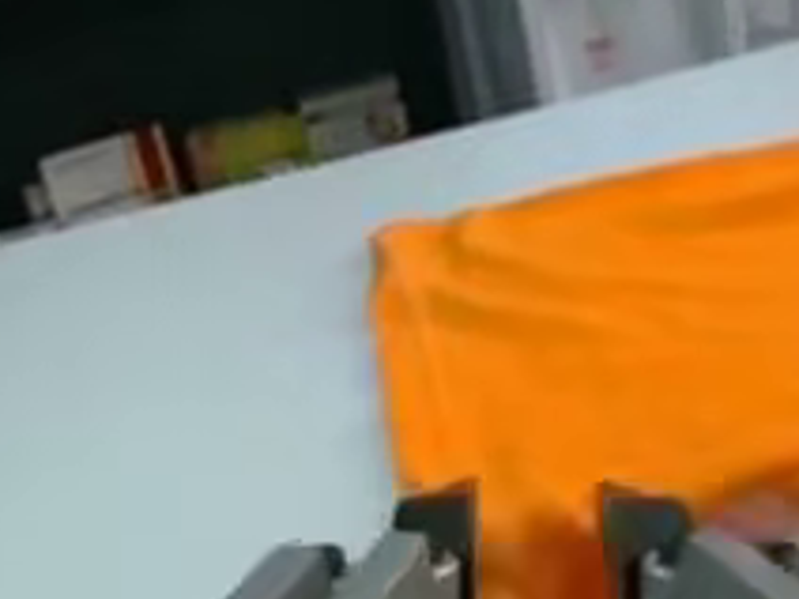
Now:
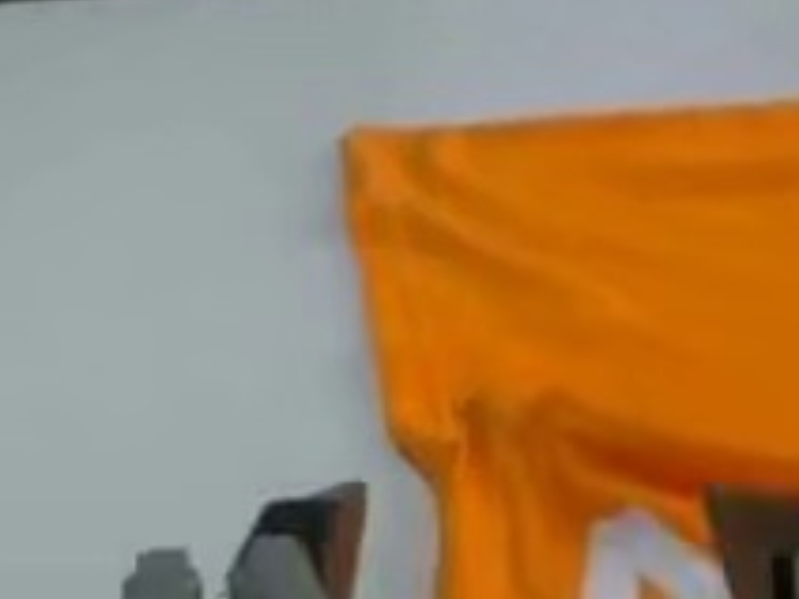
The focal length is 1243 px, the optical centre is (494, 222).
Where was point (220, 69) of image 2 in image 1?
[259, 262]
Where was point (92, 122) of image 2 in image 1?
[112, 343]
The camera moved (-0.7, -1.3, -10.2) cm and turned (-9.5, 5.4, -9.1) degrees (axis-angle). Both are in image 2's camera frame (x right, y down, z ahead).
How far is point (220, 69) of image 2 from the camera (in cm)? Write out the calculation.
In image 1: (259, 262)
Lens distortion: small
With the camera's turn undone = (259, 262) rotated by (9.5, -5.4, 9.1) degrees = (145, 5)
Parallax in x = 145 − 220 = -75 px
Pixels from centre = 145 − 494 = -349 px
Depth = (focal length × move right − pixels from centre × move ahead) / parallax = (1243 × (-0.7) − (-349) × (-10.2)) / (-75) = (-870.1 − 3559.8) / (-75) = -4429.9 / (-75) = 59.1 cm
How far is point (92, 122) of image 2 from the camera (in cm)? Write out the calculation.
In image 1: (112, 343)
Lens distortion: small
With the camera's turn undone = (112, 343) rotated by (9.5, -5.4, 9.1) degrees = (-19, 64)
Parallax in x = -19 − 92 = -111 px
Pixels from centre = -19 − 494 = -513 px
Depth = (focal length × move right − pixels from centre × move ahead) / parallax = (1243 × (-0.7) − (-513) × (-10.2)) / (-111) = (-870.1 − 5232.6) / (-111) = -6102.7 / (-111) = 55.0 cm
